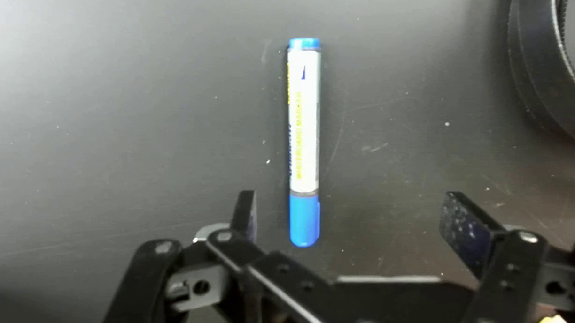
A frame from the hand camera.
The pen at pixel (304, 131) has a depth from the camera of 203 millimetres.
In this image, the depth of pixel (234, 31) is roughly 200 millimetres.
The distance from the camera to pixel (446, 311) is 85 millimetres.
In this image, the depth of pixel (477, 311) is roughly 74 millimetres.
